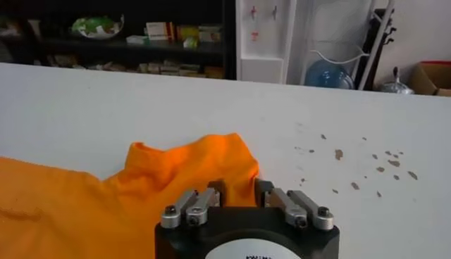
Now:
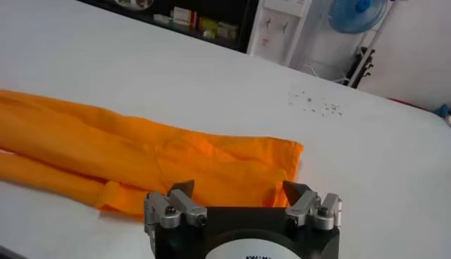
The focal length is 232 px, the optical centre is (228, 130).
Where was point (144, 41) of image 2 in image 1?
[43, 107]
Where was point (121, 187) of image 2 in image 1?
out of view
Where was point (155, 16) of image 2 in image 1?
[128, 39]
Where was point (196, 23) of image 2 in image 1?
[175, 34]
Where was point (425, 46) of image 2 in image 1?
out of view
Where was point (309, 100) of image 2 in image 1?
[341, 157]
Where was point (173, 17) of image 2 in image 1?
[147, 35]
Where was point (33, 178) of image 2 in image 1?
out of view
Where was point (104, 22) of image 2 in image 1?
out of view
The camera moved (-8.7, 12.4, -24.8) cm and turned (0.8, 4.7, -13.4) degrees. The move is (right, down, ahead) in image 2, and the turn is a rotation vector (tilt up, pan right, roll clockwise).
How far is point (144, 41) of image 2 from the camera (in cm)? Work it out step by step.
Match in image 1: (43, 107)
Lens distortion: small
Without the rotation = (43, 107) rotated by (-0.8, -4.7, 13.4) degrees = (21, 61)
Shift in x = 21 - 144 = -123 px
Pixels from centre = 21 - 228 = -207 px
Depth = (focal length * move right - pixels from centre * move ahead) / shift = (232 * (-8.7) - (-207) * (-24.8)) / (-123) = (-2018.4 - 5133.6) / (-123) = -7152 / (-123) = 58.1 cm
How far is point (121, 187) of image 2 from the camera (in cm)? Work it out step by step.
Match in image 1: out of view, so can't triangulate
Depth by eye: about 25.1 cm
